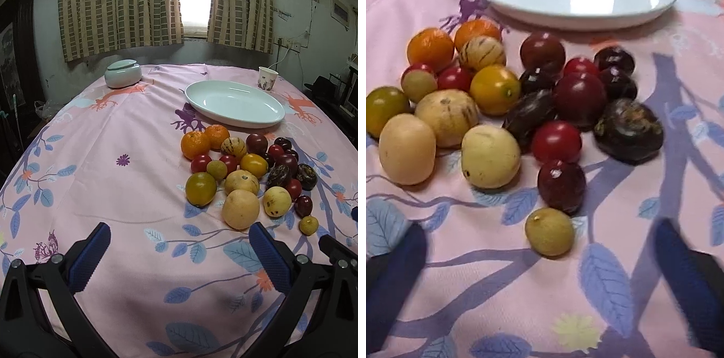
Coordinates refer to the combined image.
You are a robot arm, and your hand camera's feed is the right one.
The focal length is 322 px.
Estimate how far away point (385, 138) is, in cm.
18.9
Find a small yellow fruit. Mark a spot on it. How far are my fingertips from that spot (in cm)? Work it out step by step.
Where the fingertips would meet: at (544, 225), depth ≈ 12.9 cm
Small yellow fruit: at (549, 231), depth ≈ 16.1 cm
Forward = object depth - fingertip depth = 16.1 - 12.9 = 3.2 cm
Right of the fingertips ≈ 0.3 cm
Down from the fingertips ≈ 1.2 cm
Total distance = √(forward² + right² + down²) = √(3.2² + 0.3² + 1.2²) = 3.4 cm
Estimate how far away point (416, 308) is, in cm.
14.0
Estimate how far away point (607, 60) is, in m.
0.26
